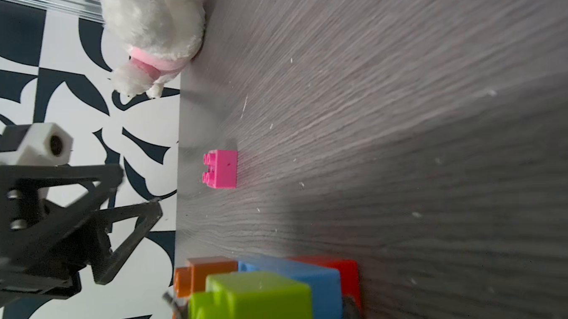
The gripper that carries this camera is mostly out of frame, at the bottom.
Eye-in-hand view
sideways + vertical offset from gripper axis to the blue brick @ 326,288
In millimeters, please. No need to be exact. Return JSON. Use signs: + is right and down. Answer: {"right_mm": 13, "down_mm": -16}
